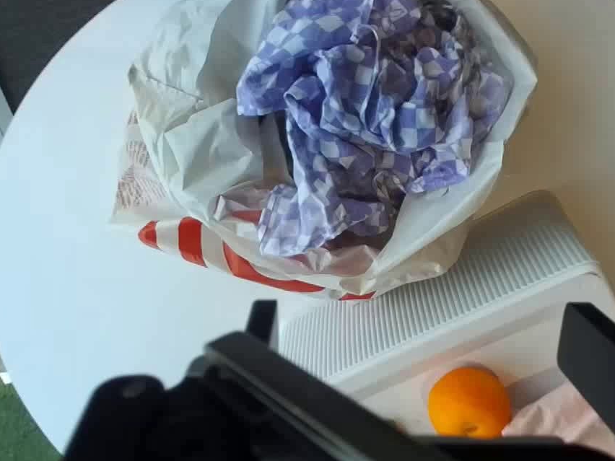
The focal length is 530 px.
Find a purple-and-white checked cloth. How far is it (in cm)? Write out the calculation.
Location: (372, 67)
Edges: (285, 121), (506, 85)
Size in pixels = sqrt((506 - 285)^2 + (121 - 85)^2) = 224 px
True size: about 17.8 cm
Distance from the camera = focal length * true size / size in pixels = 530 * 17.8 / 224 = 42.1 cm
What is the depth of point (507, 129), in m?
0.416
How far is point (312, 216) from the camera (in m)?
0.425
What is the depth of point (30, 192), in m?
0.651
